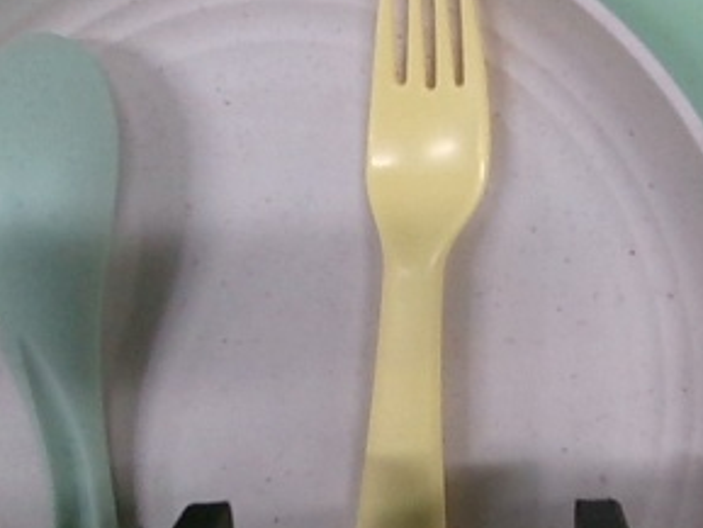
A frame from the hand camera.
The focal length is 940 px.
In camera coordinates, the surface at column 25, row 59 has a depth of 19.4 cm.
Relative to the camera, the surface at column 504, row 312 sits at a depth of 19.2 cm.
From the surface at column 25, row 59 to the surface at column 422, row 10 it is 8.0 cm.
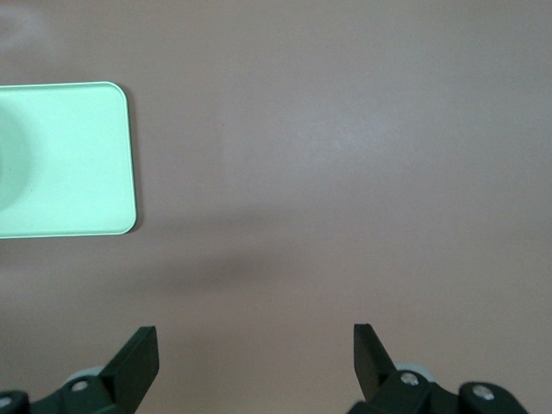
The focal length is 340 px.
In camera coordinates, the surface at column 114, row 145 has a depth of 58.3 cm.
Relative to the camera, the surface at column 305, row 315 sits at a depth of 61.1 cm.
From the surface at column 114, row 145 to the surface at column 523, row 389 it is 87.0 cm.
